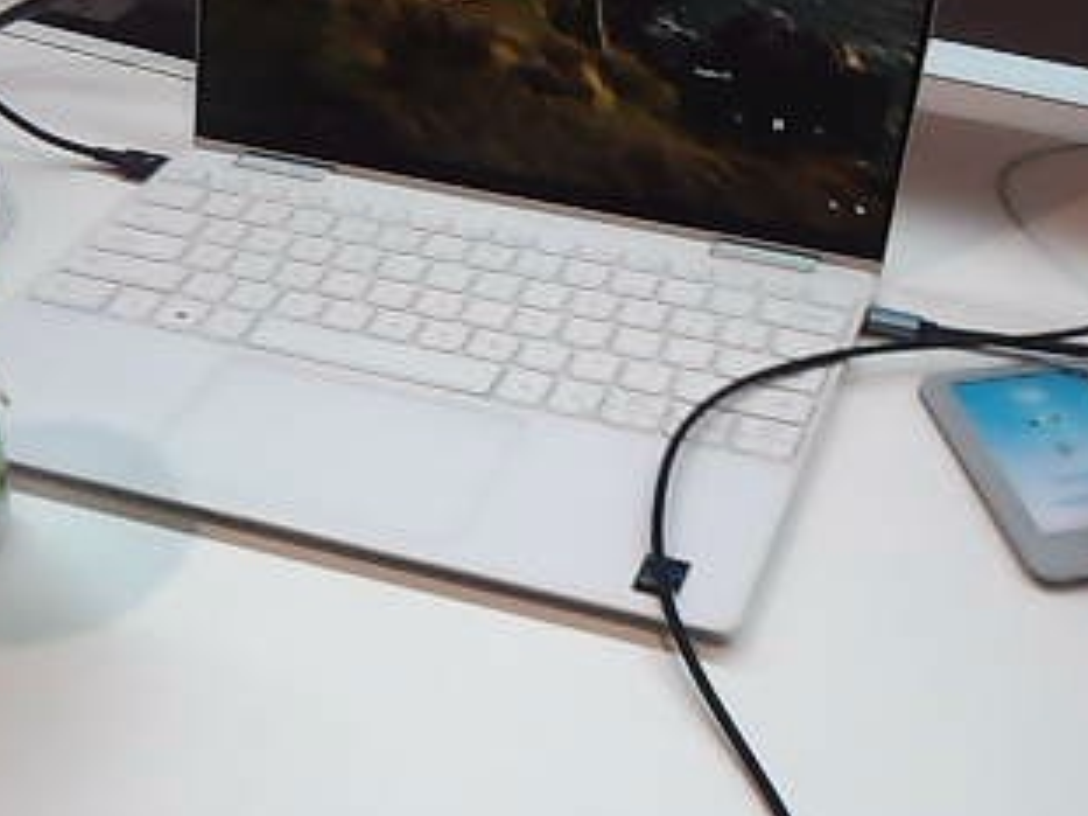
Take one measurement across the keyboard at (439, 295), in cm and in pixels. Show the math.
Actual span ~ 27.5 cm
Edge pixels: (92, 234), (781, 357)
Apparent span = sqrt((781 - 92)**2 + (357 - 234)**2) = 700 px
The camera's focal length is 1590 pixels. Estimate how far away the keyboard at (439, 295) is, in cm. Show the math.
Depth = focal length * actual span / apparent span = 1590 * 27.5 / 700 = 62.5 cm
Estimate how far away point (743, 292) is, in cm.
59.8
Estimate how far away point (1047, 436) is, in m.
0.537
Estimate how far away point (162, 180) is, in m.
0.658
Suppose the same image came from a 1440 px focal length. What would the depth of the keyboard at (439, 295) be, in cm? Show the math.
Depth = focal length * actual span / apparent span = 1440 * 27.5 / 700 = 56.6 cm
